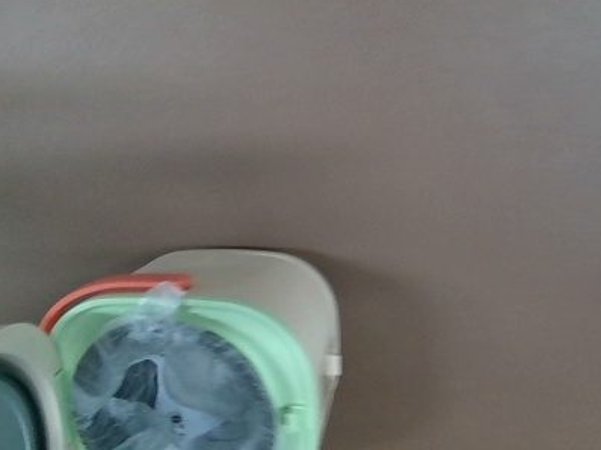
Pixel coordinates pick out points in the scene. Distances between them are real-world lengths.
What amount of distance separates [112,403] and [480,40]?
375 millimetres

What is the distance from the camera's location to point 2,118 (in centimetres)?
56.1

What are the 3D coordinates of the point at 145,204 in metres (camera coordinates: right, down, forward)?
(-0.139, -0.018, 0.549)

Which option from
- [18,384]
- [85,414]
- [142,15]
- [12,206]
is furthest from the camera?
[12,206]

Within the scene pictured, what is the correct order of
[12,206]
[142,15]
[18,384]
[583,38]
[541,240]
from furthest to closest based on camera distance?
[12,206] > [142,15] > [541,240] > [583,38] > [18,384]

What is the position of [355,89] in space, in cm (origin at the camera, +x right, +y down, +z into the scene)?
(4.6, -11.0, 48.1)

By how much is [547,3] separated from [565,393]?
1.092 ft

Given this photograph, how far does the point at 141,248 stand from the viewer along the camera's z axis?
1.838 ft

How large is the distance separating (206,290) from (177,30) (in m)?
0.235

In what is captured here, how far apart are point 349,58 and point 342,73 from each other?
13mm

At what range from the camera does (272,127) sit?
19.88 inches

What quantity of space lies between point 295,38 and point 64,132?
0.228 meters

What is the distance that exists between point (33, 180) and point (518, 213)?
43.9 centimetres

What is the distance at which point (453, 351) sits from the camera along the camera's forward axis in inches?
20.20

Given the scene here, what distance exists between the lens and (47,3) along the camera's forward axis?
1.723 ft

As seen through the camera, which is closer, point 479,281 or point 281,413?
point 281,413

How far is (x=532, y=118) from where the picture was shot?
0.453 m

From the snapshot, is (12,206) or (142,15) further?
(12,206)

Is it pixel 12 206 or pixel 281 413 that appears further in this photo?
pixel 12 206

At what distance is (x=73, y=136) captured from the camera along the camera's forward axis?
0.549m

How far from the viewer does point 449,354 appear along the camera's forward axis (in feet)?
1.690

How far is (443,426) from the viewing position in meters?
0.533

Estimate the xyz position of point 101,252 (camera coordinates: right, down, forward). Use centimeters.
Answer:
(-18.5, 2.7, 57.1)
